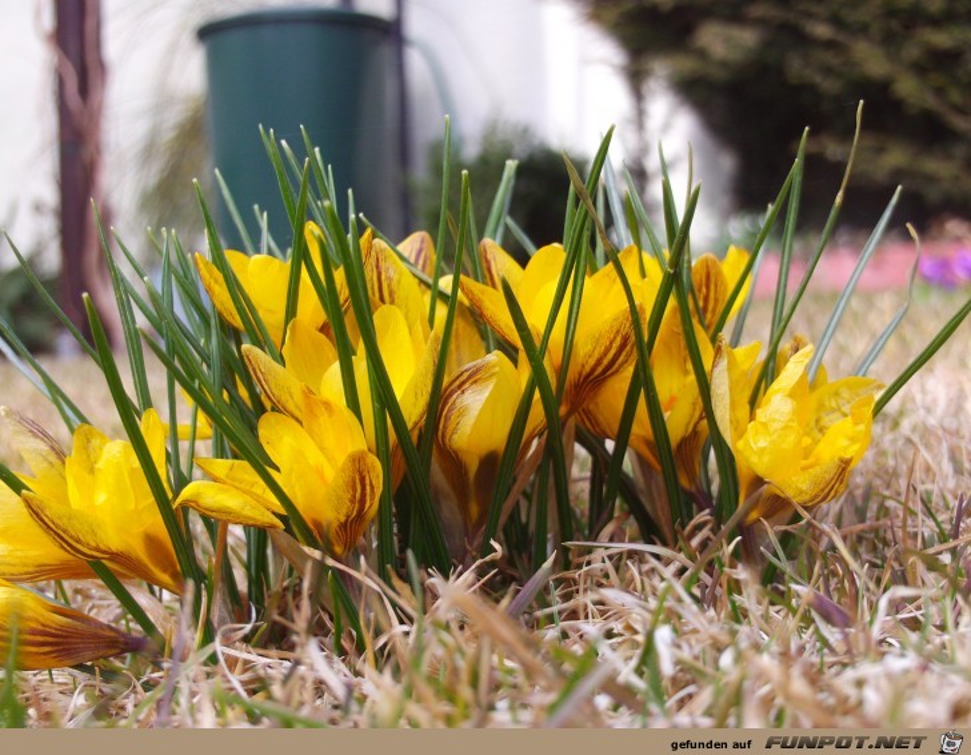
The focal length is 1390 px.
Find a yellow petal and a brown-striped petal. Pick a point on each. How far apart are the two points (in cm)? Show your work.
Yellow petal: pixel (296, 463), depth ≈ 37.7 cm
Brown-striped petal: pixel (227, 504), depth ≈ 37.5 cm
Gap in the image plane ≈ 2.1 cm
Depth gap = 37.7 - 37.5 = 0.2 cm
Distance = √(gap in the image plane² + depth gap²) = √(2.1² + 0.2²) = 2.1 cm
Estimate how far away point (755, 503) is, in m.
0.410
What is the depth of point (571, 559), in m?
0.435
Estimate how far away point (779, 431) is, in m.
0.389
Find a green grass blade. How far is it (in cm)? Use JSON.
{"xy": [388, 388], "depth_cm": 37.2}
